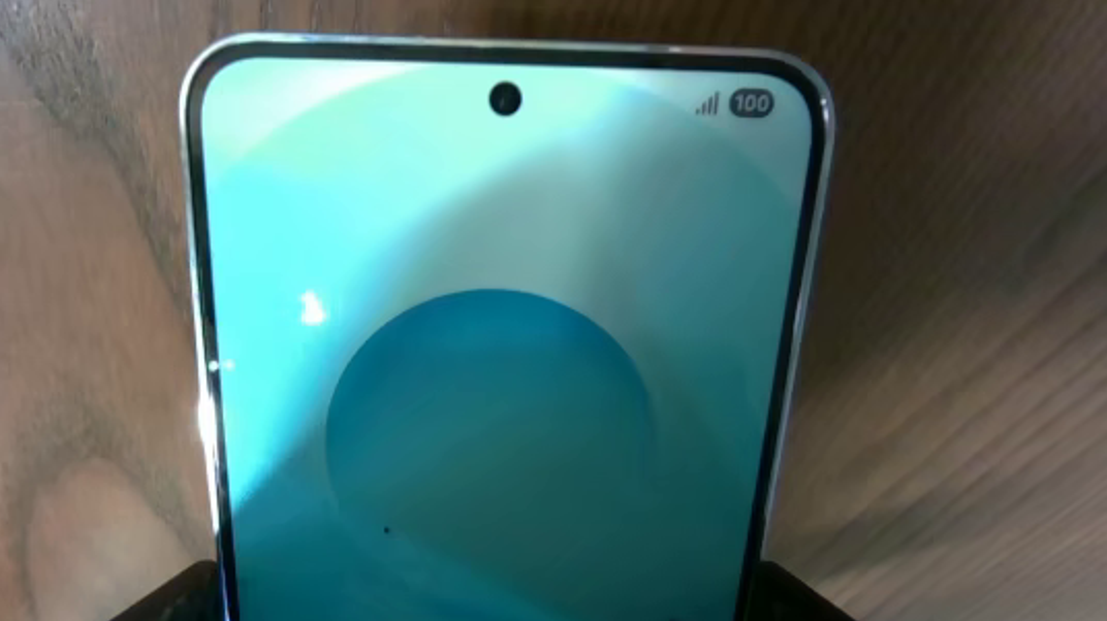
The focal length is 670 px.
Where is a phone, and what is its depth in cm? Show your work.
Pixel: (504, 219)
Edges: (203, 386), (789, 386)
Size in the image = 789 - 203 = 586 px
Physical size: about 7.1 cm
Distance from the camera = focal length * physical size / size in the image = 670 * 7.1 / 586 = 8.1 cm
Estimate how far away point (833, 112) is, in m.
0.125
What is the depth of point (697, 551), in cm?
8.5
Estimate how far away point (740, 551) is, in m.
0.086
